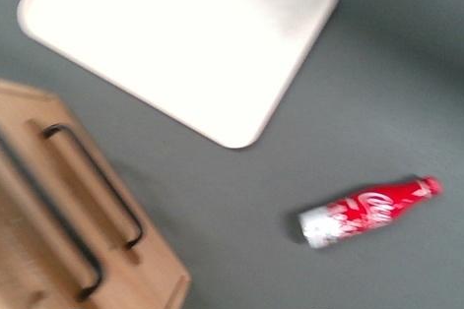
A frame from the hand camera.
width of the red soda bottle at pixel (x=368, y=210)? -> 5.2 centimeters.
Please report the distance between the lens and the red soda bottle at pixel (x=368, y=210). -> 51.5 centimeters.
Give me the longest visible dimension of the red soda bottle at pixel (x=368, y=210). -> 19.7 centimeters.
